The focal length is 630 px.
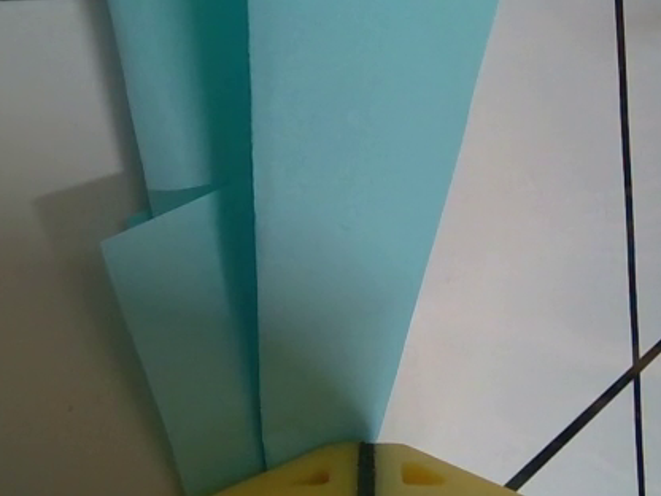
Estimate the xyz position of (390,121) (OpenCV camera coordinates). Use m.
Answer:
(0.008, -0.016, 0.078)

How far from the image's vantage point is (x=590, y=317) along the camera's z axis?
142 millimetres

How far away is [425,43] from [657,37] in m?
0.102

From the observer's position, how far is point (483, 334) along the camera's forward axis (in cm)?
11.6

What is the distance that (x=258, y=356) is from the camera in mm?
78

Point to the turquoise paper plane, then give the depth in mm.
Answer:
(345, 147), 75 mm

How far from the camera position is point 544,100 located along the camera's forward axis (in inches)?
4.77

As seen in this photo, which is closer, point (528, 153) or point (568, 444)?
point (528, 153)

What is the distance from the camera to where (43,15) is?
6.3 cm

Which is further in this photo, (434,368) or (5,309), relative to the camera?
(434,368)

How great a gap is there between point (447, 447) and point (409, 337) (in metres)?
0.025

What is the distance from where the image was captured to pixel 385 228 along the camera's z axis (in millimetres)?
82

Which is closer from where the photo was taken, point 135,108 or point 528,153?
point 135,108

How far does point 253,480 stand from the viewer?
7.8 cm

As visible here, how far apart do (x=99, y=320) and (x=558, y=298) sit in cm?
9.6

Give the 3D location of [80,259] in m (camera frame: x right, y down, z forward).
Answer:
(-0.027, 0.001, 0.068)

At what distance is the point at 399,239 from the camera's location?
0.084m

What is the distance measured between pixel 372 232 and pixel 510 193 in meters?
0.047
